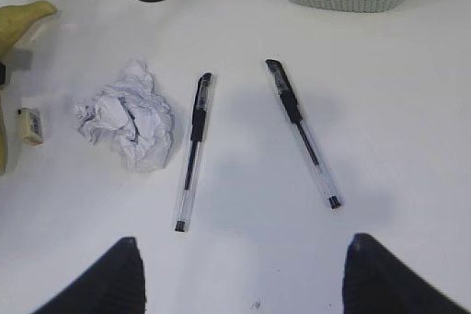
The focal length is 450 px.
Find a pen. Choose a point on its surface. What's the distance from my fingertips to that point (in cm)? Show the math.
Where the fingertips would meet: at (240, 248), depth ≈ 12.1 cm
Pen: at (286, 95), depth ≈ 40.4 cm
Forward = object depth − fingertip depth = 40.4 − 12.1 = 28.3 cm
Right of the fingertips ≈ 3.9 cm
Down from the fingertips ≈ -7.8 cm
Straight-line distance = √(forward² + right² + down²) = √(28.3² + 3.9² + (-7.8)²) = 29.6 cm
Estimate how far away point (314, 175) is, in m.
0.384
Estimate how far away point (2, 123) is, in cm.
47.1
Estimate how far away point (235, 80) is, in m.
0.429
